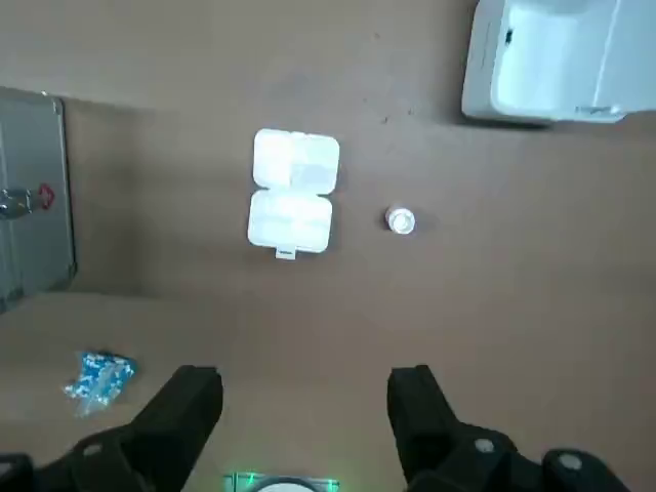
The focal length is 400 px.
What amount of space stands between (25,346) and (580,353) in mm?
859

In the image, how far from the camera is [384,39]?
19.51 inches

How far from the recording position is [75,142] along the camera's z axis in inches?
20.82

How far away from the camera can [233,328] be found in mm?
599

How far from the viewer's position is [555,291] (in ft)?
1.908

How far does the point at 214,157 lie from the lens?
534 millimetres

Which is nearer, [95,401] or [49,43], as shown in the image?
[49,43]

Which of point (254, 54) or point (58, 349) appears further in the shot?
point (58, 349)

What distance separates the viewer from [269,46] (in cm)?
49.8

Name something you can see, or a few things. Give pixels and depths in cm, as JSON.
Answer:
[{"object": "white bin", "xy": [543, 60], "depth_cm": 49.7}, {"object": "open white pill box", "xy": [291, 192], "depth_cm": 53.1}, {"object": "small white bottle", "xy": [401, 220], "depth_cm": 50.6}]

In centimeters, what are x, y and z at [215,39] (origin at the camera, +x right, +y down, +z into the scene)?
(-14.5, -26.6, 49.6)

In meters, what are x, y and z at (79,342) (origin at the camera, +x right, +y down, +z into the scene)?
(-0.388, 0.143, 0.607)

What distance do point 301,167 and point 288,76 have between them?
0.117 meters

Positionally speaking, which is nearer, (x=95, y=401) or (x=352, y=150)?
(x=352, y=150)

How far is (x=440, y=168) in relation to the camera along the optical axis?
0.537 m

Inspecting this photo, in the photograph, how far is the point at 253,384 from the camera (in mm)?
625

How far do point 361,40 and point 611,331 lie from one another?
21.97 inches

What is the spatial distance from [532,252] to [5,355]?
0.813m
